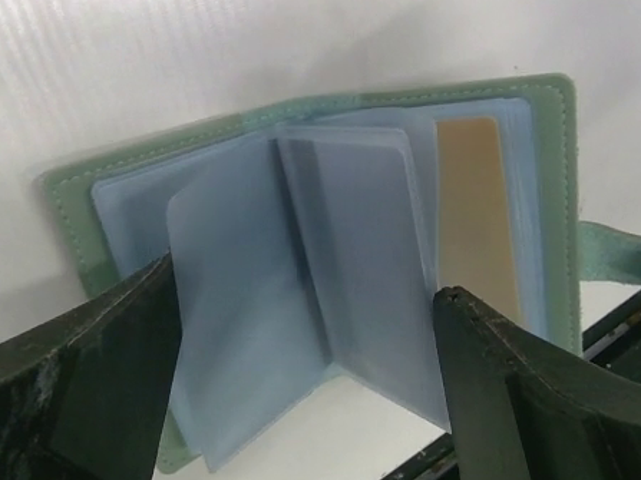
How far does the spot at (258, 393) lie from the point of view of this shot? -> about 18.8 cm
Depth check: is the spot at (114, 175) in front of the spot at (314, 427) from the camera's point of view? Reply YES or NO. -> YES
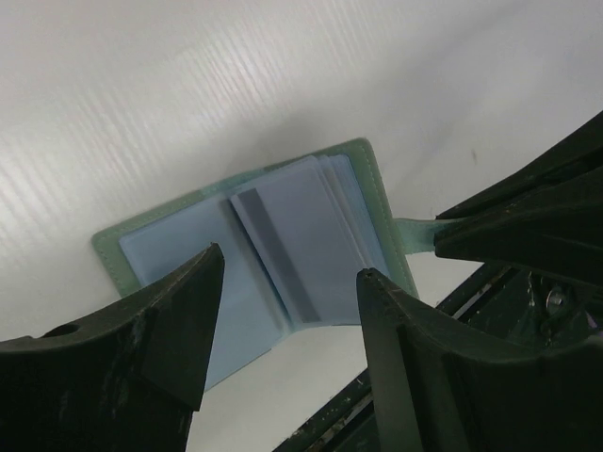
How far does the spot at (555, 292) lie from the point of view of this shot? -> about 34.3 cm
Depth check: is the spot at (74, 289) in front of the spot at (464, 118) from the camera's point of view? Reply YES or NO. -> YES
